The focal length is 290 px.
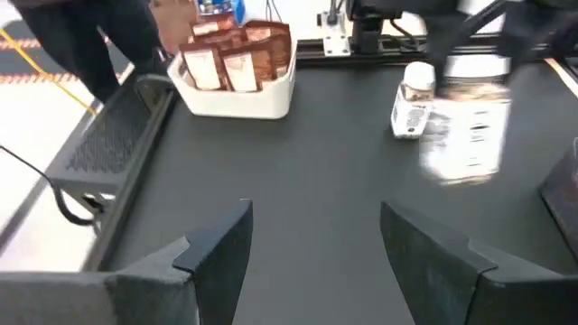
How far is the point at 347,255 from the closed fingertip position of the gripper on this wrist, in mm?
258

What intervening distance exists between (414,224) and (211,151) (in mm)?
411

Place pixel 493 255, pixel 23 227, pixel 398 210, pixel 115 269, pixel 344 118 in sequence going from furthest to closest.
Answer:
pixel 23 227
pixel 344 118
pixel 115 269
pixel 398 210
pixel 493 255

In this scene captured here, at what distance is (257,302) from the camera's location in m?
0.319

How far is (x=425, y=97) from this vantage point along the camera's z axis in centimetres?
38.7

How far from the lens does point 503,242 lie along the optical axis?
13.49 inches

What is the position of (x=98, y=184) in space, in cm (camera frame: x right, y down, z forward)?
(-53.1, 5.2, 80.1)

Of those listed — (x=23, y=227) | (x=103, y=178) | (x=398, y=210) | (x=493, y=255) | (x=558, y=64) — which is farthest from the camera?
(x=23, y=227)

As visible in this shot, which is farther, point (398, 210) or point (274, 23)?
point (274, 23)

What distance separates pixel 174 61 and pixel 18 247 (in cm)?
147.2

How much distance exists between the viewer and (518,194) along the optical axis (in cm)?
38.0

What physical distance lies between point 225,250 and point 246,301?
0.280 meters

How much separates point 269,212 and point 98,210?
81.5 centimetres

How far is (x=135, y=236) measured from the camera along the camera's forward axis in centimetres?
37.8

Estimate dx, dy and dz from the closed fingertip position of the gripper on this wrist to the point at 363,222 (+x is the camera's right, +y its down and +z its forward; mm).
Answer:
(81, 53, 261)

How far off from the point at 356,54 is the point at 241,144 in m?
0.293

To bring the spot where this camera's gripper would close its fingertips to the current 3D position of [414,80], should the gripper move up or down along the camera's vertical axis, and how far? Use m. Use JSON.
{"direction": "up", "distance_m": 0.130}

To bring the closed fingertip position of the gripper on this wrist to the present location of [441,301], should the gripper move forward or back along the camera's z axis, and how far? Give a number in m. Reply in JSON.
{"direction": "back", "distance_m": 0.038}

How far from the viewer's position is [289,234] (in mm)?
366

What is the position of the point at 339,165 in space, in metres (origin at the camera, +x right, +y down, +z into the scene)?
(0.070, 0.000, 0.428)

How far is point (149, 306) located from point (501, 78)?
0.928 ft

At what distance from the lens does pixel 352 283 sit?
326mm

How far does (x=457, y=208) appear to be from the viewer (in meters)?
0.374

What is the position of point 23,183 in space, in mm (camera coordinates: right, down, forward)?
(-1439, 96, 1559)

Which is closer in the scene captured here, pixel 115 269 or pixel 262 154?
pixel 115 269

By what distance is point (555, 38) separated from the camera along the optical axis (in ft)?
1.748

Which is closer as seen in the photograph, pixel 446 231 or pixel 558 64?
pixel 446 231
